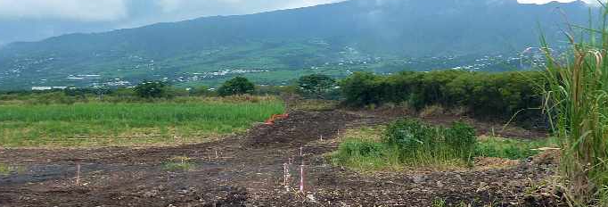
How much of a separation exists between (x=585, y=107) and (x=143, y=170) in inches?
315

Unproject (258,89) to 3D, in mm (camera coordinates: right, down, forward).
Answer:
(-3769, -1148, 47905)

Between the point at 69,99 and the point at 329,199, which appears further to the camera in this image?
the point at 69,99

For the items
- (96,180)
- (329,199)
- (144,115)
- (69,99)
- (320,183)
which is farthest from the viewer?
(69,99)

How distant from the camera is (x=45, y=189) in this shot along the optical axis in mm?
7836

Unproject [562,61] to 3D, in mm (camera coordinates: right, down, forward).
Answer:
(1726, -282, 4059)

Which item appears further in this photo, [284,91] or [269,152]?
[284,91]

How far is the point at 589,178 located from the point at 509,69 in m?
1.53

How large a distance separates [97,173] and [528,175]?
24.0ft

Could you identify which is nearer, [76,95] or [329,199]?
[329,199]

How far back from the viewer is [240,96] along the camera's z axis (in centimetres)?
4141

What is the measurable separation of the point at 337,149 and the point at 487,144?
325cm

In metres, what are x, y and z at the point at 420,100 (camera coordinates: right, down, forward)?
(5.51, -0.14, 28.20)

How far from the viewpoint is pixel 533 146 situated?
435 inches

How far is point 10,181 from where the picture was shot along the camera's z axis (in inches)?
350

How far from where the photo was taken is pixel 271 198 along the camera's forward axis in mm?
5718

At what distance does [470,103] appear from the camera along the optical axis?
81.9 ft

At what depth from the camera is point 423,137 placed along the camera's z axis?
8.58m

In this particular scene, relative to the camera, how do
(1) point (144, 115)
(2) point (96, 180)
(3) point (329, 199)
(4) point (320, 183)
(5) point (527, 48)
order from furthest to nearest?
(1) point (144, 115) > (2) point (96, 180) > (4) point (320, 183) > (3) point (329, 199) > (5) point (527, 48)

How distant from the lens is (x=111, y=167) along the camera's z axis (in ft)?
36.6

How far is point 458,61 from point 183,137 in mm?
58260

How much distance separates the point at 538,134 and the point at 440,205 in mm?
15546

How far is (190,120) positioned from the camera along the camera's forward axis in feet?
77.8
